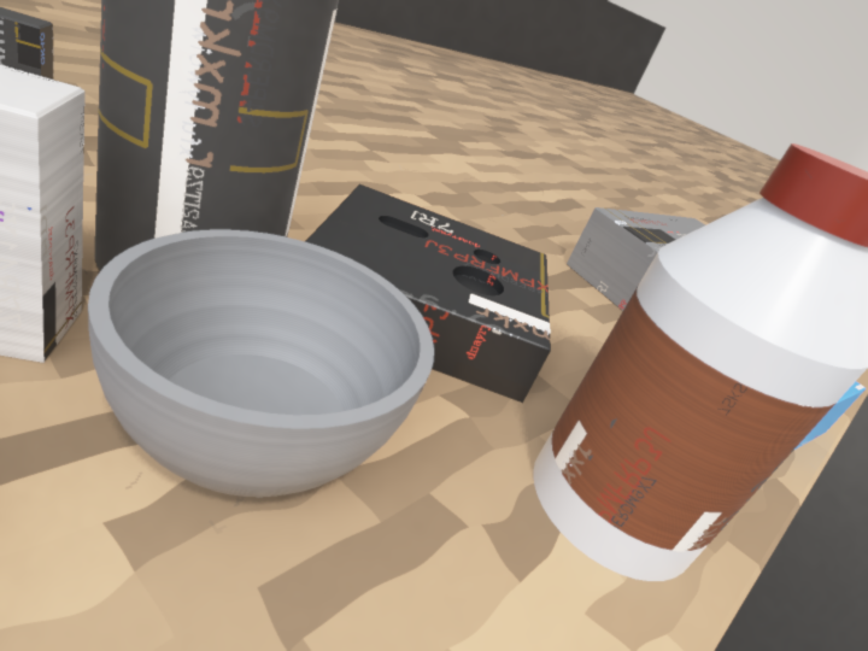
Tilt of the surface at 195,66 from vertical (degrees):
0
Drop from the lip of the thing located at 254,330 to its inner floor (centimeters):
3.6
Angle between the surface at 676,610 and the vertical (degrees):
90
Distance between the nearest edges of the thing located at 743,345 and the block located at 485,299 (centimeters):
2.1
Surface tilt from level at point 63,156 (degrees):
90
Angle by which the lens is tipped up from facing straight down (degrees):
60
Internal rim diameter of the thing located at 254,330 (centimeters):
7.7
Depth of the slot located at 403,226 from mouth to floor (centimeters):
0.3
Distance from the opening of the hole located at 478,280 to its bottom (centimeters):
0.5
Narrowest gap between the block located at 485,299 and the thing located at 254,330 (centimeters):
2.2
